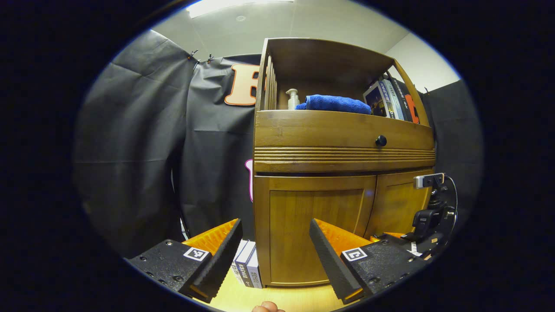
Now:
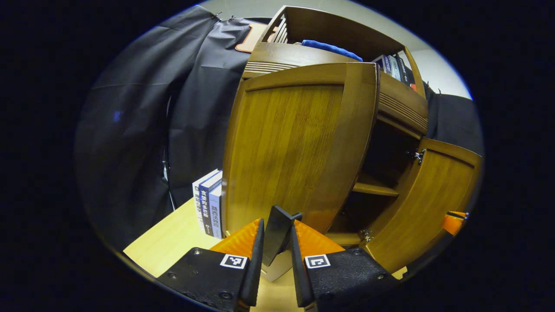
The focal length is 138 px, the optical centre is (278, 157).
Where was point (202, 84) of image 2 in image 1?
[201, 154]
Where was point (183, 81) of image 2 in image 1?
[180, 151]
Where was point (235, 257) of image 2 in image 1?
on the gripper
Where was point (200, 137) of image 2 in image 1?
[215, 209]
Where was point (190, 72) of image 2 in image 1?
[185, 140]
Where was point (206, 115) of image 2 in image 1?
[215, 187]
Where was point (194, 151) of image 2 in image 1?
[212, 221]
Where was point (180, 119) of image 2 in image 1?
[189, 194]
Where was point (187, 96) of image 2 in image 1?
[190, 169]
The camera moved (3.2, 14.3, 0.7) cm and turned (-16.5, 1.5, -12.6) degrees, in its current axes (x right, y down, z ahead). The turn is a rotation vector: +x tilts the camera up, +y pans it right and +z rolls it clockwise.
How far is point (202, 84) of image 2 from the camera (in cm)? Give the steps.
Same point in image 1: (201, 154)
Lens distortion: too large to triangulate
Estimated depth ≈ 48.7 cm
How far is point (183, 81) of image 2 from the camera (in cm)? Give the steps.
Same point in image 1: (180, 151)
Lens distortion: too large to triangulate
Estimated depth ≈ 42.3 cm
